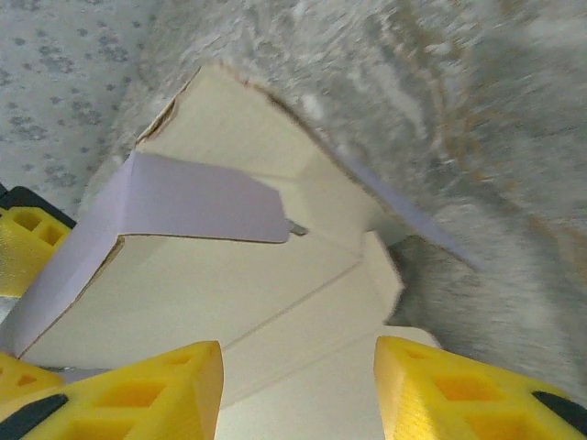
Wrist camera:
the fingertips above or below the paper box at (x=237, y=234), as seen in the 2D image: Below.
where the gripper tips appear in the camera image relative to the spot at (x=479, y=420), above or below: Above.
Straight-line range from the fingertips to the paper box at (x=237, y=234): 4.5 centimetres.
